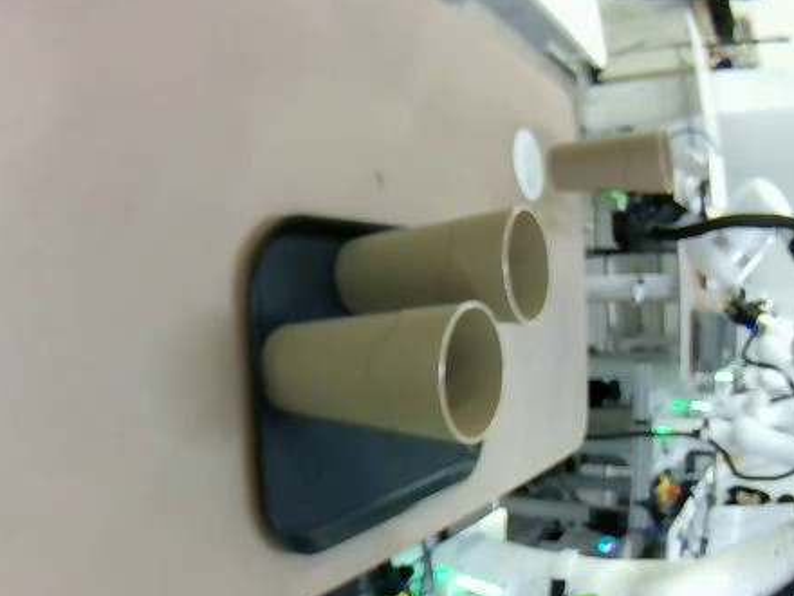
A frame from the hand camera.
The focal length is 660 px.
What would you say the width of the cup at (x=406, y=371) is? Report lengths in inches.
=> It measures about 2.8 in.
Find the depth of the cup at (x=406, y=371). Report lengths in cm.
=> It's roughly 37.8 cm from the lens.
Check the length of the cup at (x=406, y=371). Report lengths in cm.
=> around 16.4 cm
